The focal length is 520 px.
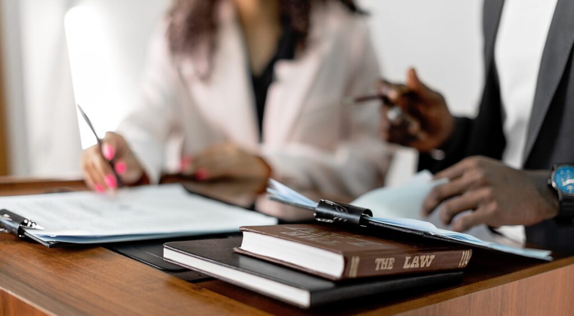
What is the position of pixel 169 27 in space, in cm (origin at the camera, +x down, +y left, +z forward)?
(-47, 42, 188)

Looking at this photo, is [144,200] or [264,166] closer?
[144,200]

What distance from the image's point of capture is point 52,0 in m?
2.60

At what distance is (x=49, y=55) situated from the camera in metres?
2.62

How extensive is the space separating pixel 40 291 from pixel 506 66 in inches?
34.0

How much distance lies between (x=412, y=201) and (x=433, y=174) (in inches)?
16.9

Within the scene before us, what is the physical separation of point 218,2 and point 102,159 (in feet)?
3.64

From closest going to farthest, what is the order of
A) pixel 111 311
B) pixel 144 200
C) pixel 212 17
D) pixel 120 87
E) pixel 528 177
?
1. pixel 111 311
2. pixel 528 177
3. pixel 144 200
4. pixel 212 17
5. pixel 120 87

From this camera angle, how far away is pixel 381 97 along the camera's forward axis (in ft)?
3.11

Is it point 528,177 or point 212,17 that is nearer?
point 528,177

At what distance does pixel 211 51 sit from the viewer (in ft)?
5.90

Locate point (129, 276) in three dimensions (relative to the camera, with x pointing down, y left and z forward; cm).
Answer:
(11, 14, 47)

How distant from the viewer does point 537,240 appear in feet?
2.70

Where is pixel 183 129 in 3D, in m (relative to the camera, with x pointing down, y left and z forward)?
(-0.10, 0.37, 1.84)

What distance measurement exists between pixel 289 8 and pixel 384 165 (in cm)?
63

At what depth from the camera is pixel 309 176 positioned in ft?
5.39

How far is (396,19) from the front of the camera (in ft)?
6.43

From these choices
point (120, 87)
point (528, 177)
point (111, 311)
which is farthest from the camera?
point (120, 87)

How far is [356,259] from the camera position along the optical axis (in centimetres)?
39

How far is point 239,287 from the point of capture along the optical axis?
1.49ft

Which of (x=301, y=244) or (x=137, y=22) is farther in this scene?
(x=137, y=22)

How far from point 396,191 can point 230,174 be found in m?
0.80

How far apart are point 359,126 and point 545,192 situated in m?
1.10
